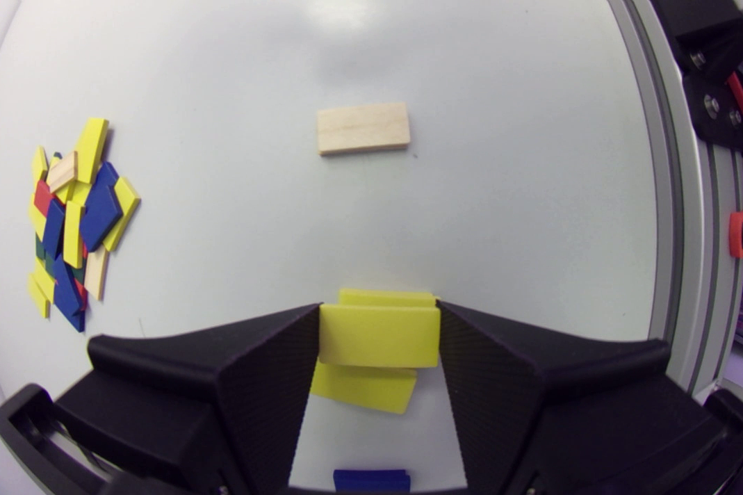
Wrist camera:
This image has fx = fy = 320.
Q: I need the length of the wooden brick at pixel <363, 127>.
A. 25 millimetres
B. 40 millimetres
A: B
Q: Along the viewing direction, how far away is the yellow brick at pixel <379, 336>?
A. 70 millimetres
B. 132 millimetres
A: B
